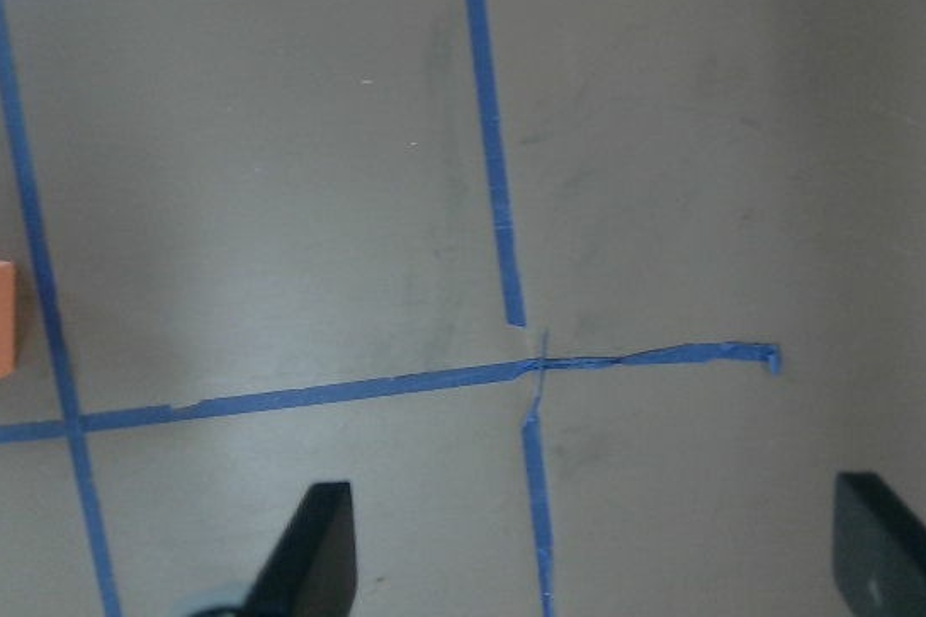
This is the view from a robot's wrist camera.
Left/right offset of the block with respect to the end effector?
left by 0.289 metres
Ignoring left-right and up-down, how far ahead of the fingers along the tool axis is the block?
roughly 0.242 metres
